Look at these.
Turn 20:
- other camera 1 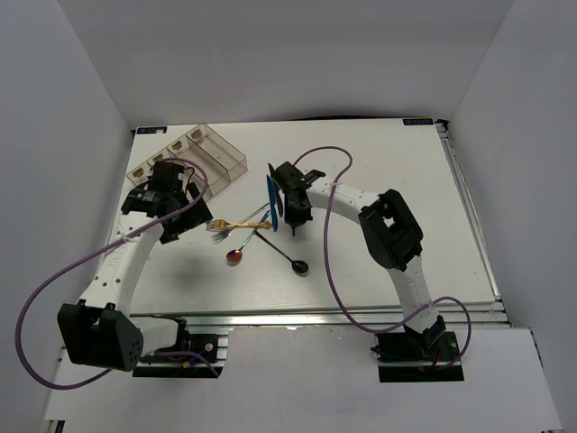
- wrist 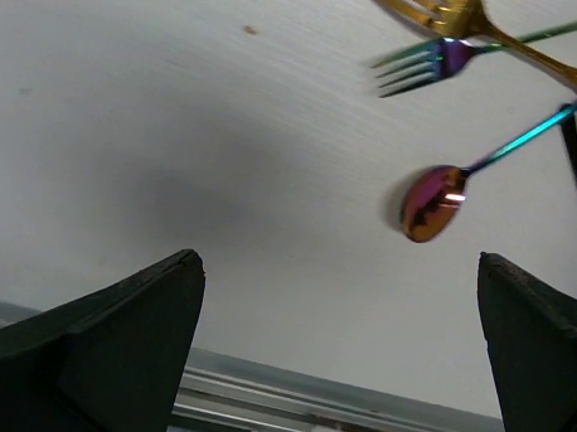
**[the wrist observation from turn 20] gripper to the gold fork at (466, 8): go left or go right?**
Right

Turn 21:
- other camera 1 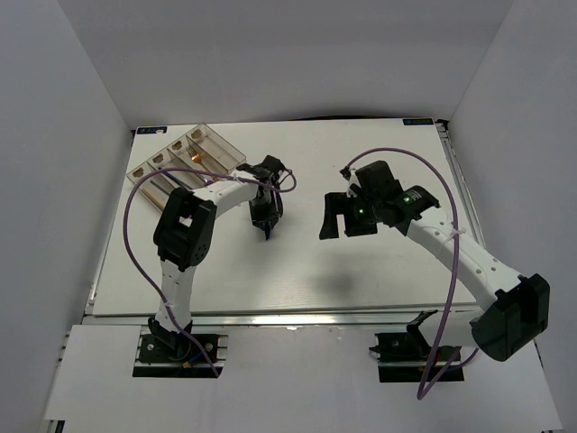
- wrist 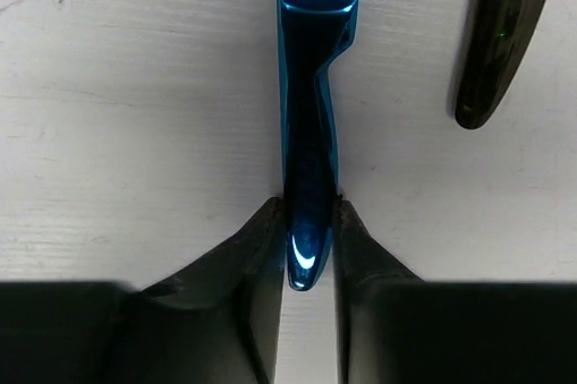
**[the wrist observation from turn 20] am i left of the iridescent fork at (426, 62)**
Yep

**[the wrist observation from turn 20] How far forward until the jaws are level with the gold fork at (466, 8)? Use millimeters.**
166 millimeters

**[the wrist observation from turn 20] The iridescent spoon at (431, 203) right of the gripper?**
Yep

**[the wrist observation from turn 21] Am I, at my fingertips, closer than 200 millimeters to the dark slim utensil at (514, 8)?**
Yep

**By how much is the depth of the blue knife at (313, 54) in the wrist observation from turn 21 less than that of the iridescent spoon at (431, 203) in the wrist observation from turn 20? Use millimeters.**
180 millimeters

